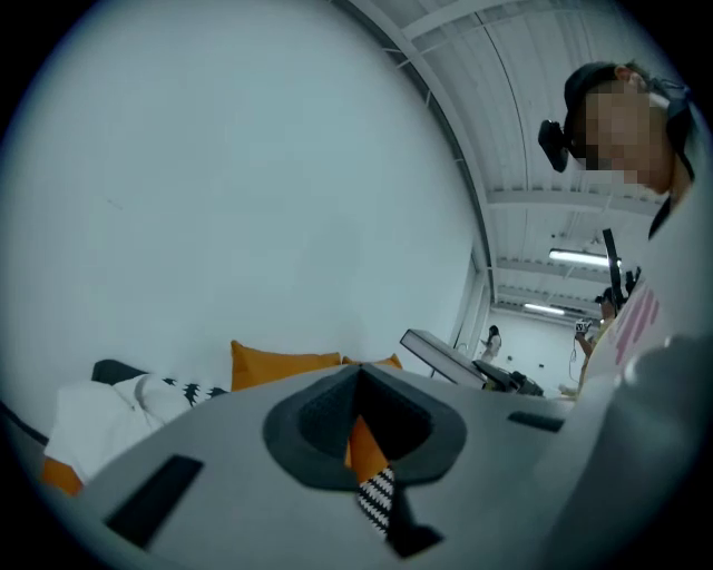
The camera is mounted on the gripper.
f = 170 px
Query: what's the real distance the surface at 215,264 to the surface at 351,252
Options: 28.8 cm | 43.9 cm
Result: 43.9 cm
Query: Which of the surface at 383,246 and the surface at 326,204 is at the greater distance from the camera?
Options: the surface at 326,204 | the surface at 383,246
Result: the surface at 383,246
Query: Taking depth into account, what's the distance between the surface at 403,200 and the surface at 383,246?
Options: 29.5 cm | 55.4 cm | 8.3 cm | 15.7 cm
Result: 29.5 cm
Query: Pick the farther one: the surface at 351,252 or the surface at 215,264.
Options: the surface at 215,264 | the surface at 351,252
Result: the surface at 351,252
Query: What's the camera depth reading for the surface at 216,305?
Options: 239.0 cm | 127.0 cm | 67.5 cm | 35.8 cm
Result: 35.8 cm
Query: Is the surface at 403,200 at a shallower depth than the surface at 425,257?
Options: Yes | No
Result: Yes
